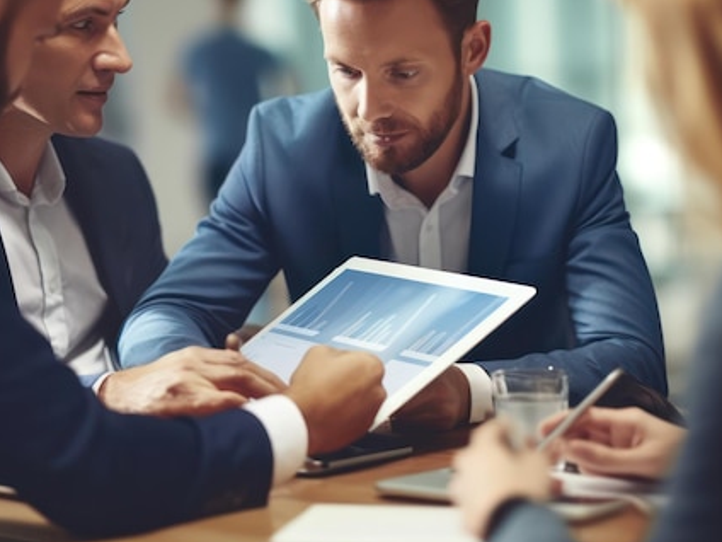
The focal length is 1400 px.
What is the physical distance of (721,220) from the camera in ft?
3.41

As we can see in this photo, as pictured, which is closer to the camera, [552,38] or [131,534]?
[131,534]

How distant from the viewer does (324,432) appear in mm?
1605

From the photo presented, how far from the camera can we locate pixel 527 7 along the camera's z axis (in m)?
7.80

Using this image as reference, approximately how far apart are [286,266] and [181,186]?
674cm

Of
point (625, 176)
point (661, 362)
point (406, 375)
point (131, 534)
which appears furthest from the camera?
point (625, 176)

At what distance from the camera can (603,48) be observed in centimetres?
775

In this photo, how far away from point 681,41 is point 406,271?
102 centimetres

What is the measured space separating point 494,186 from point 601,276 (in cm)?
23

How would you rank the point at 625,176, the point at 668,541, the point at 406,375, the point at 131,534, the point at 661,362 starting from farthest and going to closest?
the point at 625,176, the point at 661,362, the point at 406,375, the point at 131,534, the point at 668,541

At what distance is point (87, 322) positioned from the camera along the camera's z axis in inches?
95.0

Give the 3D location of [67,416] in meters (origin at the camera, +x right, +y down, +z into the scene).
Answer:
(-0.29, 0.14, 1.38)

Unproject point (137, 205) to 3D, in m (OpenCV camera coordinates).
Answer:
(-0.41, -0.12, 2.56)

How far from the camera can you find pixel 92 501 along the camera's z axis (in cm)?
138

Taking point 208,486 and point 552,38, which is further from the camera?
point 552,38

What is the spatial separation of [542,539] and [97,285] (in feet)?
4.90

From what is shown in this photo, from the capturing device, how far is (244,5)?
8.78 metres

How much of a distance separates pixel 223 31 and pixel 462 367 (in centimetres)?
599

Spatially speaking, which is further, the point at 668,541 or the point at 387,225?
the point at 387,225

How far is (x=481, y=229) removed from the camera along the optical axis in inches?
91.1

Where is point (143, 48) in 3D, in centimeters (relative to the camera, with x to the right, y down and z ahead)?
(-138, -142, 885)

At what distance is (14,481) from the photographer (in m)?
1.38

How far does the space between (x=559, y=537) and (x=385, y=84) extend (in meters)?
1.31
